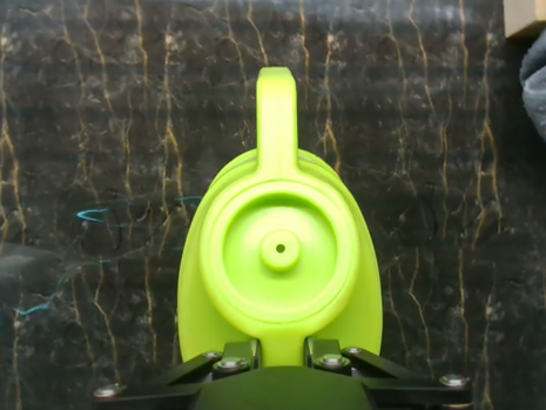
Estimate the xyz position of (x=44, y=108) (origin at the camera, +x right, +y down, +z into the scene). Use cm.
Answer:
(-20.7, -8.7, 48.9)

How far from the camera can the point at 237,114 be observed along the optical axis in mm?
490

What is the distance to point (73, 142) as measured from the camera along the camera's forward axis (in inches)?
19.34

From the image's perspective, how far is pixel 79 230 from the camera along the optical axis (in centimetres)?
49.6

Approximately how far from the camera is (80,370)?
0.503m

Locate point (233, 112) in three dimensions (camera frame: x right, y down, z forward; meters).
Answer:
(-0.037, -0.085, 0.490)

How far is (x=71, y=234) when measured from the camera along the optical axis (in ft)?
1.627

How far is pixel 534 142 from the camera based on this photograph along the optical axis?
1.611 ft

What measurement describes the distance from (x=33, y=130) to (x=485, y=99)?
1.364 feet

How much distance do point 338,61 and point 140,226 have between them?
0.238 m

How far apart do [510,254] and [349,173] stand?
171 mm

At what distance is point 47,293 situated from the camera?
0.499 m

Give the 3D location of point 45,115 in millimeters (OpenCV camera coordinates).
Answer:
(-206, -81, 490)

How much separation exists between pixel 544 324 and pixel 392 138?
23.0 cm

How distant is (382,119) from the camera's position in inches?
19.28

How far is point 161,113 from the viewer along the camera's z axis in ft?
1.607

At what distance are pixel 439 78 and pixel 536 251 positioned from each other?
0.188 meters

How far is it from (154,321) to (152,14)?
281 mm
